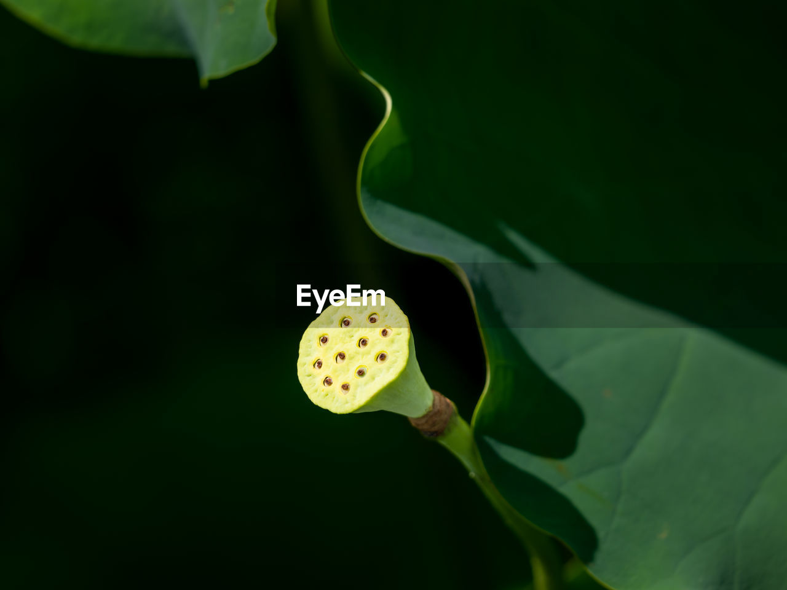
Which would the camera see as farther away: the spot at pixel x=505, y=329 or the lotus seed pod at x=362, y=361?
Answer: The spot at pixel x=505, y=329.
Based on this photo, what's the distance between the spot at pixel x=786, y=468 and the lotus seed pod at x=362, y=361?
Answer: 189 mm.
What's the distance from my viewpoint to the spot at pixel x=481, y=263?
Answer: 405 mm.
Estimate depth: the spot at pixel x=575, y=412.
Answer: 408 mm.
What's the camera's distance to the spot at pixel x=786, y=468?
Answer: 398 mm.
